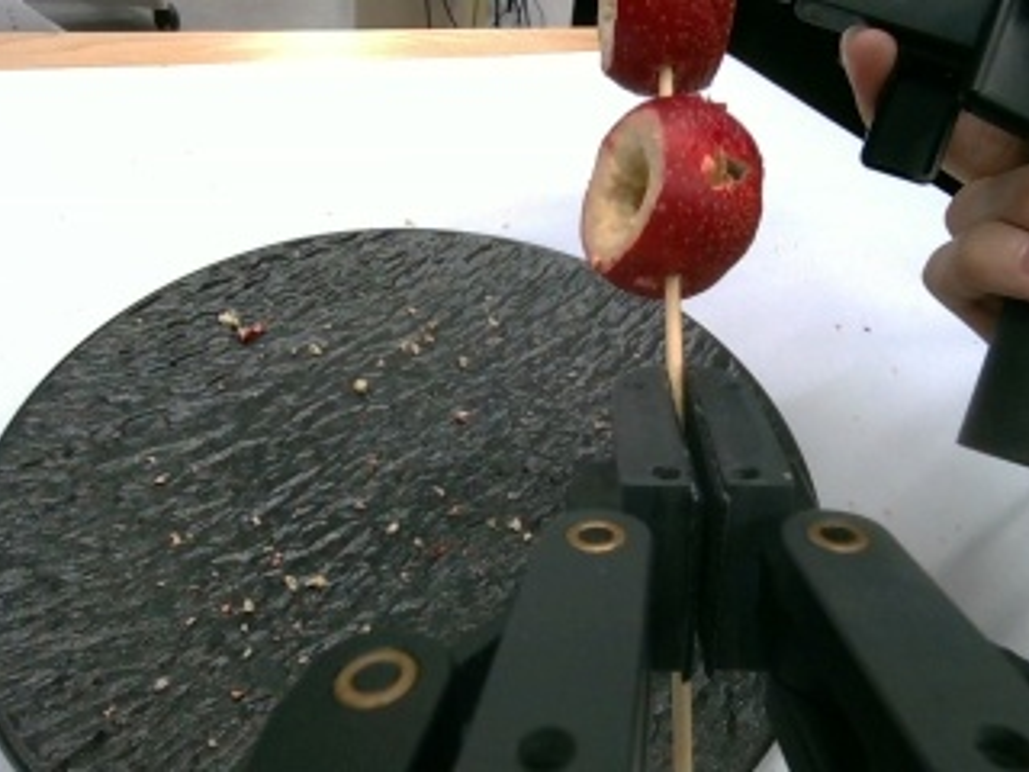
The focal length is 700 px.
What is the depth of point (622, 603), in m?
0.061
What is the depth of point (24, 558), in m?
0.145
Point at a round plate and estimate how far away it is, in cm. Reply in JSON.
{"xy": [255, 496], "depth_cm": 17.8}
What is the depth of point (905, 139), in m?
0.169
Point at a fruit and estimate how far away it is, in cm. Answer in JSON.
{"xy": [673, 194], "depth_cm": 8.6}
